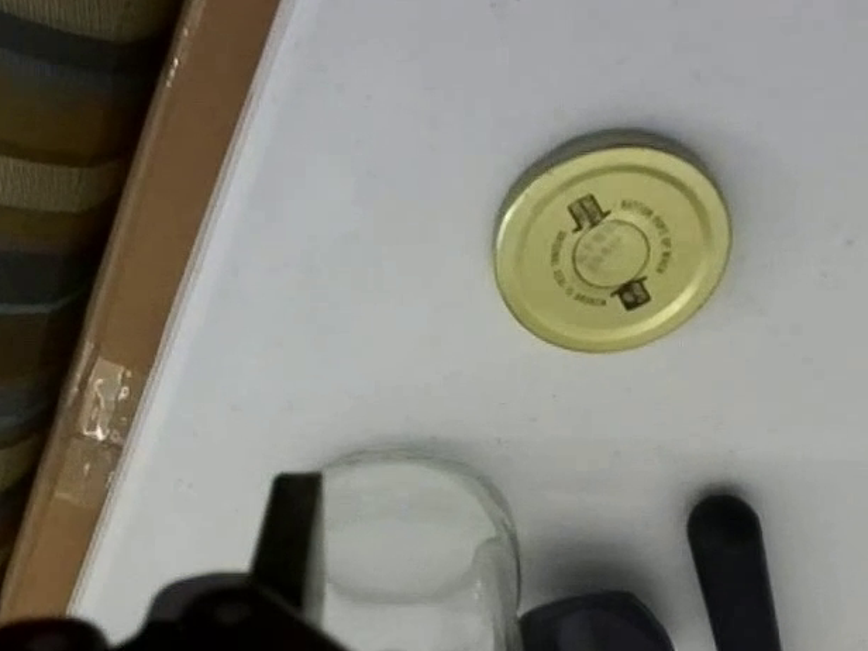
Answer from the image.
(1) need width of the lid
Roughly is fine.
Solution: 67 millimetres
